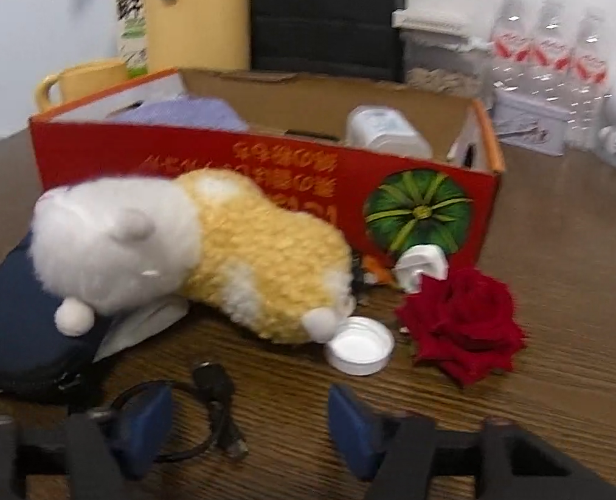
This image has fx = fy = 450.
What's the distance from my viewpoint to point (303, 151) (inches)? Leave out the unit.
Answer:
9.5
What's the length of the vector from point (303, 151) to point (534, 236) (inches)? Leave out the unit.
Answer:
7.9
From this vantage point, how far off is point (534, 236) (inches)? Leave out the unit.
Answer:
12.7
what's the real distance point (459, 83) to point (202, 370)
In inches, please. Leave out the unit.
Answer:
20.3
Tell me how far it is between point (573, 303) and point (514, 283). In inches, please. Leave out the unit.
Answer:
1.7
